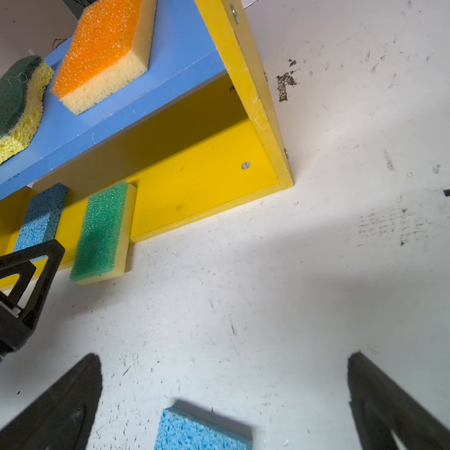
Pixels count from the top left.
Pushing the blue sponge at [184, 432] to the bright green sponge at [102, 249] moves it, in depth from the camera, farther
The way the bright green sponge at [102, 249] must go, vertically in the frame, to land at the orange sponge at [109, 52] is up.
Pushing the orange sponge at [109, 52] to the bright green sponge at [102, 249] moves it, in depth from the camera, farther
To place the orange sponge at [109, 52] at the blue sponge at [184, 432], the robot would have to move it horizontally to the right in the image.
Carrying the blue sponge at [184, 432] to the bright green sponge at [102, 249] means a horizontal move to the left in the frame.
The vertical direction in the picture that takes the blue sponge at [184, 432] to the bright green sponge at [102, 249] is up.
